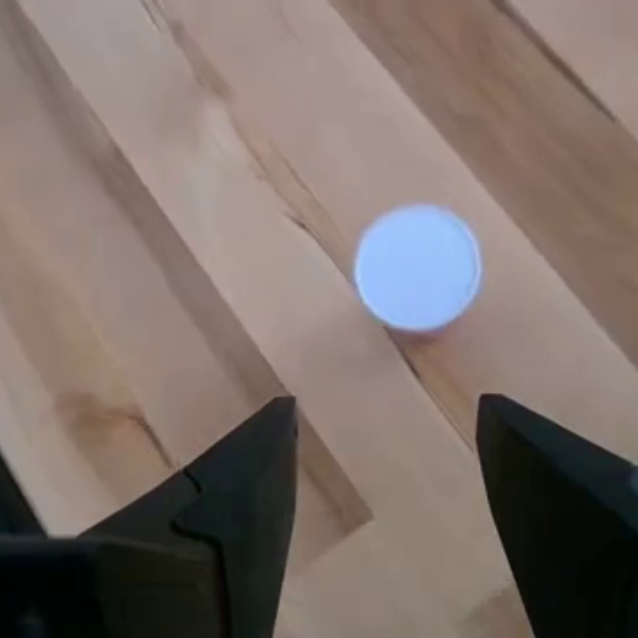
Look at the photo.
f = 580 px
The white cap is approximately 2.6 cm in width.
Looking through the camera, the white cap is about 11.8 cm away.
